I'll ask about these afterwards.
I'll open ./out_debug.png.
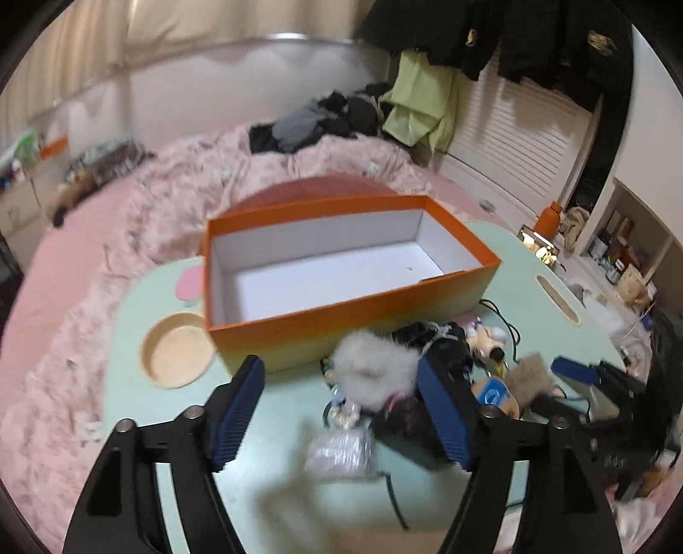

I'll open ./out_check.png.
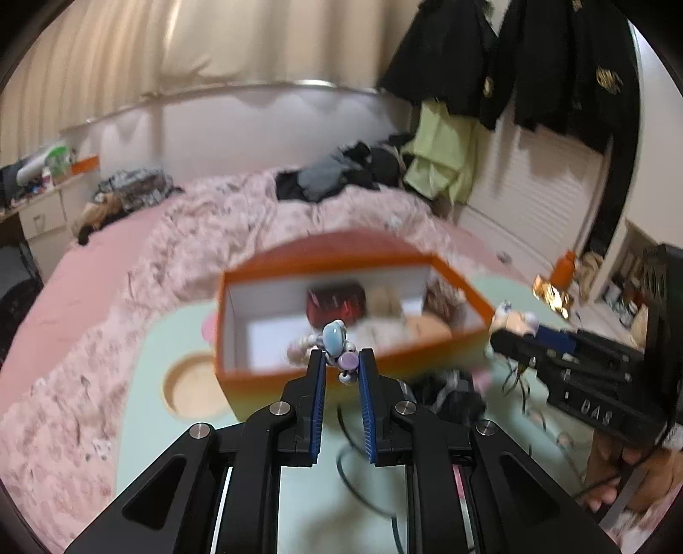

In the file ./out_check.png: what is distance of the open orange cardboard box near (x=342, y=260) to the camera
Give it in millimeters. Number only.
270

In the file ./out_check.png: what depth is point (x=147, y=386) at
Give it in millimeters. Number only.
191

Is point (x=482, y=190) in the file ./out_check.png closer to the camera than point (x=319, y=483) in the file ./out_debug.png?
no

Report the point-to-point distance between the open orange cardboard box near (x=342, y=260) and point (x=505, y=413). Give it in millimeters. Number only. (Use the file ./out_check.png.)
228

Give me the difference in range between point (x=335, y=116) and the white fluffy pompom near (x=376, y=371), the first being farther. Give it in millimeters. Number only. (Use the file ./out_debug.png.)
801

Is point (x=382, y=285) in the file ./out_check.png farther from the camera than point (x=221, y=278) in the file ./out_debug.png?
yes

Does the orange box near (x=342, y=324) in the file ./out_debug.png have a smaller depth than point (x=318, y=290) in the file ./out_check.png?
yes

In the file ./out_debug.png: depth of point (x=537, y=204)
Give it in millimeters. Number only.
705

